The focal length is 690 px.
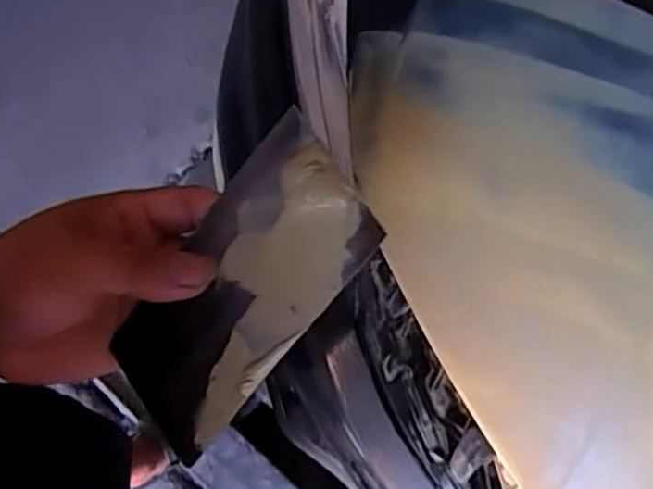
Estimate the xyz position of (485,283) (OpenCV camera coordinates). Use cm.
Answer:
(8.3, 2.0, 35.6)

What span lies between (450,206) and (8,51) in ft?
4.397

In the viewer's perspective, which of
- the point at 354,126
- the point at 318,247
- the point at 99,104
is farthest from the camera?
the point at 99,104

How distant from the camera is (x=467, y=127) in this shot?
35.5 centimetres

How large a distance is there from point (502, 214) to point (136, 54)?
4.208ft

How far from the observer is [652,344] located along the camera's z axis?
1.084 ft

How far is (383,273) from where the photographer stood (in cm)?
48.0

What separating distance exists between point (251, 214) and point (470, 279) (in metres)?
0.130

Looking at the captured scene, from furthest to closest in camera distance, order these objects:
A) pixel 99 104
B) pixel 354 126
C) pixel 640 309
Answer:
pixel 99 104
pixel 354 126
pixel 640 309

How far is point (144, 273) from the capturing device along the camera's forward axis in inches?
11.34

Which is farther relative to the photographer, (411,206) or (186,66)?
(186,66)

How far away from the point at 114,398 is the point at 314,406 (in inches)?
17.87

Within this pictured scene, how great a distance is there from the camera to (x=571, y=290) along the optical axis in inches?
13.52

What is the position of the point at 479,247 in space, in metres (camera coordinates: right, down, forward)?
(0.079, 0.002, 0.355)

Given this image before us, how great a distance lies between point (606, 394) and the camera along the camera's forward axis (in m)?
0.339

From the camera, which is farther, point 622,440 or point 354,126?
point 354,126

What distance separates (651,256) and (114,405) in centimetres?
107.1

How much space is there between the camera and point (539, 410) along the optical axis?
35.2cm

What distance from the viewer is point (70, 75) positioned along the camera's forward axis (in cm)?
142.2

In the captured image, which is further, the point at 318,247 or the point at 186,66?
the point at 186,66

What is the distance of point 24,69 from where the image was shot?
1407 millimetres

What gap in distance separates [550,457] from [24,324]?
258 mm

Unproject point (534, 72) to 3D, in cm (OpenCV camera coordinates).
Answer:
(10.7, -8.8, 35.0)
